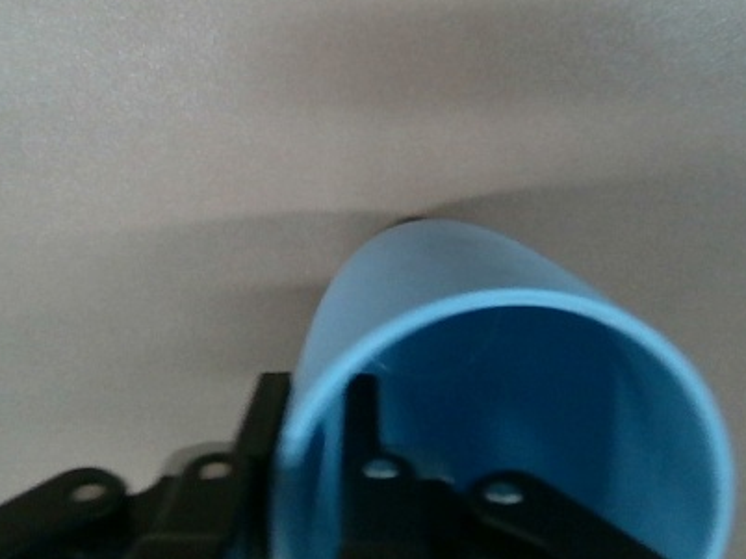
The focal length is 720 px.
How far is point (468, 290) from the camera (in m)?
0.115
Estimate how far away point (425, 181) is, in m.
0.206
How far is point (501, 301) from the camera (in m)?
0.114
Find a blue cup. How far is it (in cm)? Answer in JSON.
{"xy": [507, 368], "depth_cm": 19.6}
